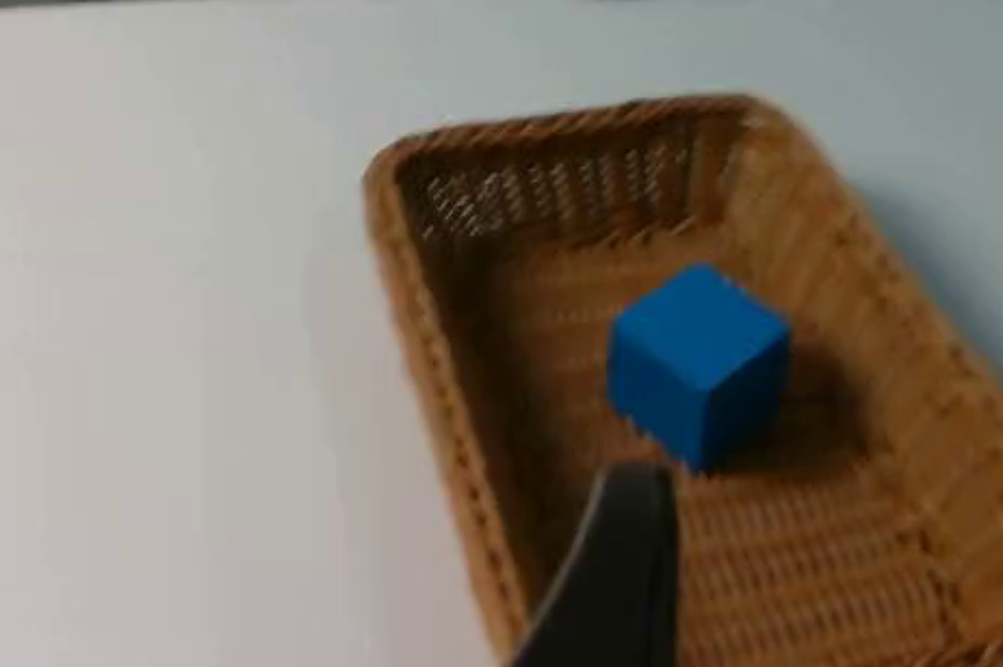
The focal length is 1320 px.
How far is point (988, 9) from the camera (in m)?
0.812
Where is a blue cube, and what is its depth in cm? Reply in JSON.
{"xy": [698, 360], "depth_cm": 48.5}
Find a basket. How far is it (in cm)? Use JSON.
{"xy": [566, 124], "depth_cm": 59.1}
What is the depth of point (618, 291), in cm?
59.1
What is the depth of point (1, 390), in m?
0.540
